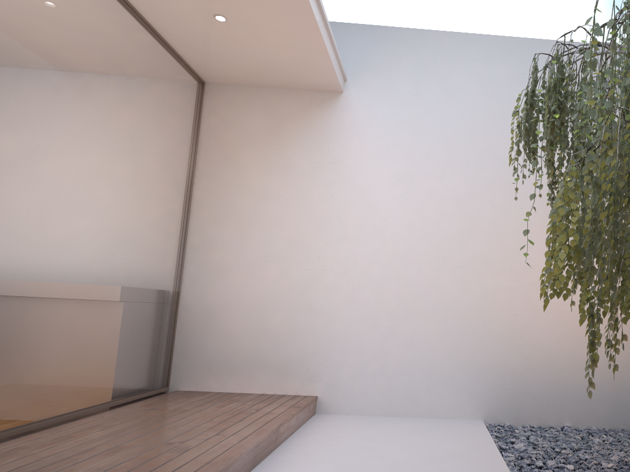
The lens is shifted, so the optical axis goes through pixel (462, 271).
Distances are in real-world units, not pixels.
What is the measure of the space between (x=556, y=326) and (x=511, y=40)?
2.45 m

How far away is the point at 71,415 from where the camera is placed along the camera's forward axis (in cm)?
288

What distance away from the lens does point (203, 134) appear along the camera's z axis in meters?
4.16

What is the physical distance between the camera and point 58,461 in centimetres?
212

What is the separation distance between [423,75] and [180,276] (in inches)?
98.8

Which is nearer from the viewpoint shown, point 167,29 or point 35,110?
point 35,110

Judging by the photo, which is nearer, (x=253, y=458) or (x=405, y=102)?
(x=253, y=458)

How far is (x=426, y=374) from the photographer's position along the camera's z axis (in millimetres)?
4109

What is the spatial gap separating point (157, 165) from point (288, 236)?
1024 millimetres

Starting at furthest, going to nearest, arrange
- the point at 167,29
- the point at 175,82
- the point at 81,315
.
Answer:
1. the point at 175,82
2. the point at 167,29
3. the point at 81,315

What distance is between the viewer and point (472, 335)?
4.16m

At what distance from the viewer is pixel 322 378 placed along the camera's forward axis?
160 inches

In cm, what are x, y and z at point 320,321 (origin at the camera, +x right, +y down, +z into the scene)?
(-110, 40, 409)

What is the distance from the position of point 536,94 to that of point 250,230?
2.75 meters

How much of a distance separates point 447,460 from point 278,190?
2554 millimetres

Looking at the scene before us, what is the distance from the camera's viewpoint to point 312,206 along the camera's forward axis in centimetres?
417

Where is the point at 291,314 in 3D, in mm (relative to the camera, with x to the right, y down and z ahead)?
(-1330, 348, 4084)

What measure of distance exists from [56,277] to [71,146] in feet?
2.28

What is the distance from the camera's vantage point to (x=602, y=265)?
151 centimetres

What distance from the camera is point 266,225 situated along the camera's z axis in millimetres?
4128

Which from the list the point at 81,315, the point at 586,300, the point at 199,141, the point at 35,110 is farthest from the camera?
the point at 199,141

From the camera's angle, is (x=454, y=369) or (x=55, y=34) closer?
(x=55, y=34)

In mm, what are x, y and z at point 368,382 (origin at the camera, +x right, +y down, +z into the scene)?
(-707, 881, 4077)
